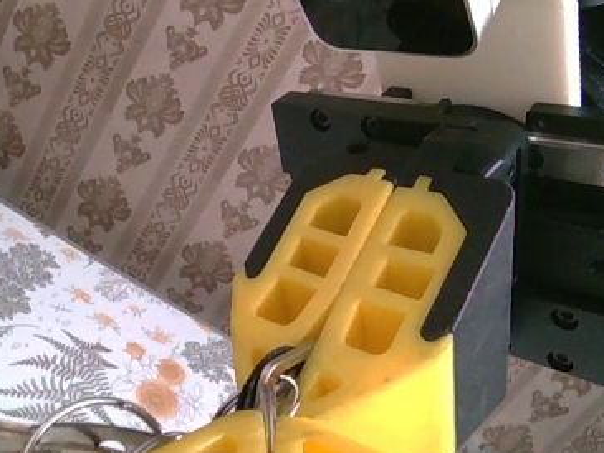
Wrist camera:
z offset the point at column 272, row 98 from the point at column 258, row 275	0.523 m
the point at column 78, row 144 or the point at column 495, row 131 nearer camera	The point at column 495, row 131
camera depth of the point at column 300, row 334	0.131 m
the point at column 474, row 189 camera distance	0.139 m
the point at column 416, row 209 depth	0.141 m
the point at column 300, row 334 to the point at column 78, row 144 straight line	0.641 m
